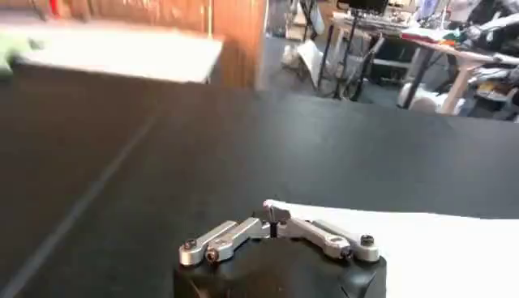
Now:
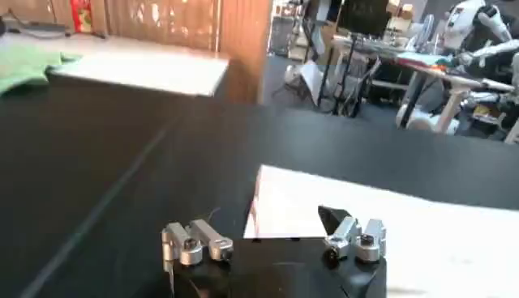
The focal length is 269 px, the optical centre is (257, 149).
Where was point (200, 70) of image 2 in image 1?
[191, 53]
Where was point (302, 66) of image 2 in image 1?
[301, 46]
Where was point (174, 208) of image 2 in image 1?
[155, 228]
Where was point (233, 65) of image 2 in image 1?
[228, 47]
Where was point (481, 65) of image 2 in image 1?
[488, 40]
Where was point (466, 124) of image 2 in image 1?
[471, 102]
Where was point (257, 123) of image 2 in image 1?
[255, 112]
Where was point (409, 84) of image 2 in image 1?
[411, 62]
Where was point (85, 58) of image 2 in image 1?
[61, 44]
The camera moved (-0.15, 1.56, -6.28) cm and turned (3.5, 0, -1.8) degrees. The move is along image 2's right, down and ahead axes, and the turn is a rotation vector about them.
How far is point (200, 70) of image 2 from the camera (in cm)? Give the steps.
Same point in image 1: (191, 53)
Lens distortion: small
Corrected for the turn = (191, 53) rotated by (-3.5, 0, 1.8) degrees = (195, 69)
Parallax in x = 195 - 200 = -5 px, too small to triangulate
Estimated depth ≈ 82.5 cm
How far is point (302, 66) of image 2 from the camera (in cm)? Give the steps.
Same point in image 1: (301, 46)
Lens distortion: small
Corrected for the turn = (301, 46) rotated by (-3.5, 0, 1.8) degrees = (303, 66)
Parallax in x = 303 - 302 = 1 px, too small to triangulate
Estimated depth ≈ 325.5 cm
